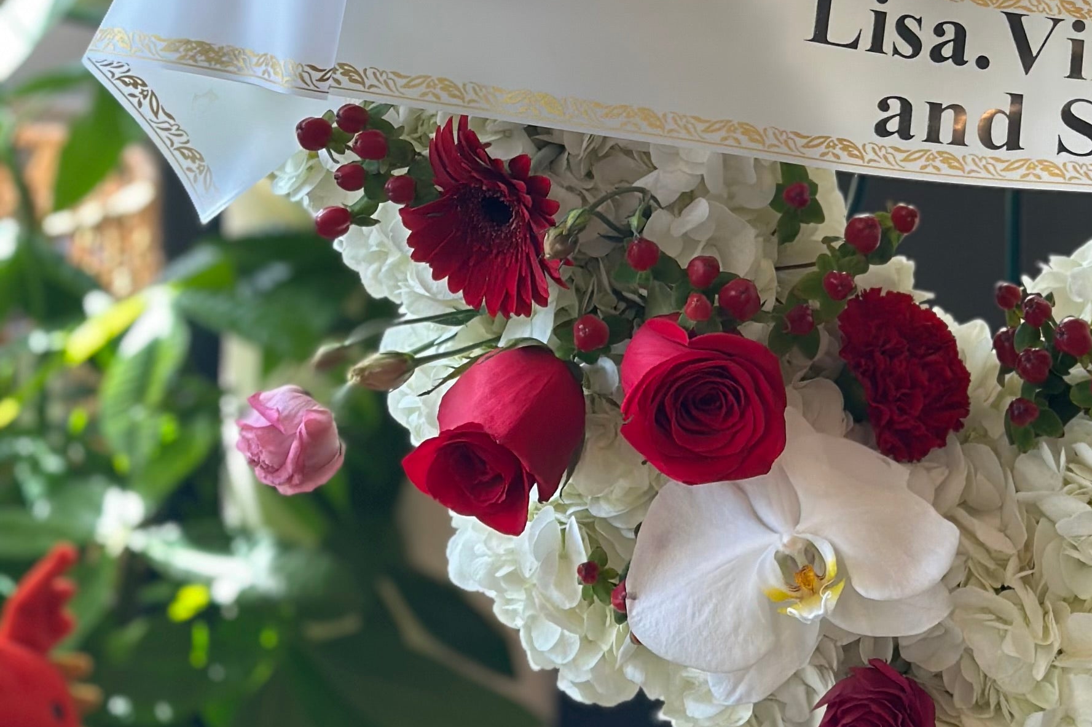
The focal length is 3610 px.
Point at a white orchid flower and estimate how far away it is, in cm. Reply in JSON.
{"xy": [786, 562], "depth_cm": 109.8}
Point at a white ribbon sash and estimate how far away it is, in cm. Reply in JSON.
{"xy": [883, 70], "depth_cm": 113.6}
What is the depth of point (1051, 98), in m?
1.139
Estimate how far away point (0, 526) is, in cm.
161.6
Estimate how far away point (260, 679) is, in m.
1.625
